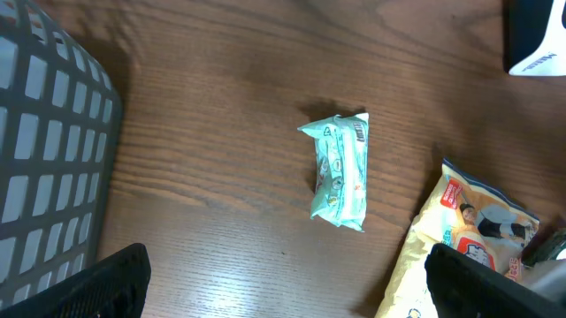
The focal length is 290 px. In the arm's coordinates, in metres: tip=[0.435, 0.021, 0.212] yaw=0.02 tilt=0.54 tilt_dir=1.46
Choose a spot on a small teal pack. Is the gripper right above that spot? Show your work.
Small teal pack: at (339, 132)
Spot straight below the gripper: (268, 206)
Offset right in the image ≈ 0.068 m
Offset up in the image ≈ 0.076 m
Image right, in the arm's axes = (cos(yaw), sin(yaw)) = (cos(0.02), sin(0.02)) = (1.000, 0.020)
Image up, in the arm's axes = (-sin(yaw), cos(yaw)) = (-0.020, 1.000)
Move = offset right × image right + offset up × image up = 0.068 × (1.000, 0.020) + 0.076 × (-0.020, 1.000) = (0.066, 0.077) m
Target = tip + move = (0.435, 0.021) + (0.066, 0.077) = (0.501, 0.098) m
Length of the move = √(0.066² + 0.077²) = 0.101 m
Lined up (within 0.02 m)? 0.101 ≥ 0.02, so no
